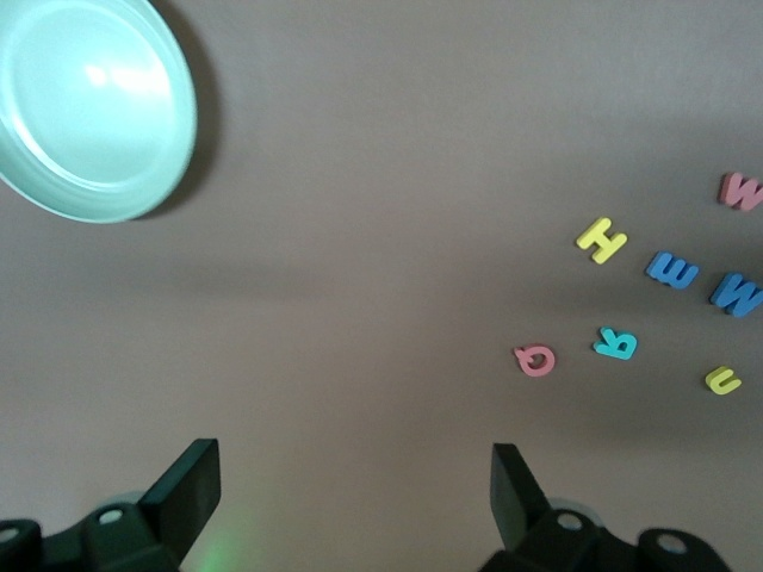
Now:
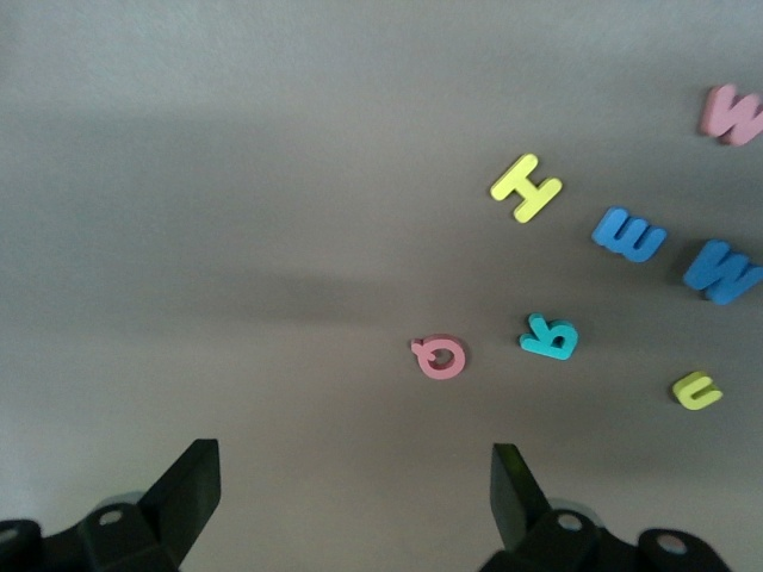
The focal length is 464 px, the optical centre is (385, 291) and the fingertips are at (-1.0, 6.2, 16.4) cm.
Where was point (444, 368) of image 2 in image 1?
[539, 368]
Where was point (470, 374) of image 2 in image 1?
[558, 372]
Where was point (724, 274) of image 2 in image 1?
[740, 296]
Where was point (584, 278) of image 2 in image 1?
[641, 300]
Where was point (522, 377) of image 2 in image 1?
[596, 372]
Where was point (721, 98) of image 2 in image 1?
[733, 181]
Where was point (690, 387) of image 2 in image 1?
[718, 378]
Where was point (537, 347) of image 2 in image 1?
[607, 350]
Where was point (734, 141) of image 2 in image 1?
[743, 208]
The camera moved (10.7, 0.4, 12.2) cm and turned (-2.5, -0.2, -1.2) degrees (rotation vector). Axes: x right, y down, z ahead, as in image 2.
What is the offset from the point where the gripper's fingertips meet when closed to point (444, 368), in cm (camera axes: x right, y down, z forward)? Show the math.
Match in image 1: (539, 368)
Lens distortion: small
Without the rotation = (539, 368) rotated by (2.5, 0.2, 1.2) degrees = (538, 351)
Parallax in x = 538 - 444 = 94 px
Pixels from centre = 538 - 385 = 153 px
Depth = (focal length · move right - pixels from centre · move ahead) / parallax = (464 · 10.7 - 153 · 12.2) / 94 = (4964.8 - 1866.6) / 94 = 3098.2 / 94 = 33.0 cm
Right of the camera = (x - centre x) · depth / focal length = (444 - 385) · 33.0 / 464 = 4.2 cm
Down from the camera = (y - centre y) · depth / focal length = (368 - 291) · 33.0 / 464 = 5.5 cm
Offset = (right, down, depth) - fingertips = (4.2, 5.5, 33.0) - (-1.0, 6.2, 16.4) = (5.2, -0.7, 16.6) cm
If I closed now, would that point be between the fingertips? no
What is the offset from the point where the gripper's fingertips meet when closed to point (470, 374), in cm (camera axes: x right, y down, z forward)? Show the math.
Match in image 1: (558, 372)
Lens distortion: small
Without the rotation = (558, 372) rotated by (2.5, 0.2, 1.2) degrees = (557, 355)
Parallax in x = 557 - 470 = 87 px
Pixels from centre = 557 - 385 = 172 px
Depth = (focal length · move right - pixels from centre · move ahead) / parallax = (464 · 10.7 - 172 · 12.2) / 87 = (4964.8 - 2098.4) / 87 = 2866.4 / 87 = 32.9 cm
Right of the camera = (x - centre x) · depth / focal length = (470 - 385) · 32.9 / 464 = 6.0 cm
Down from the camera = (y - centre y) · depth / focal length = (374 - 291) · 32.9 / 464 = 5.9 cm
Offset = (right, down, depth) - fingertips = (6.0, 5.9, 32.9) - (-1.0, 6.2, 16.4) = (7.0, -0.3, 16.5) cm
If I closed now, would that point be between the fingertips? no
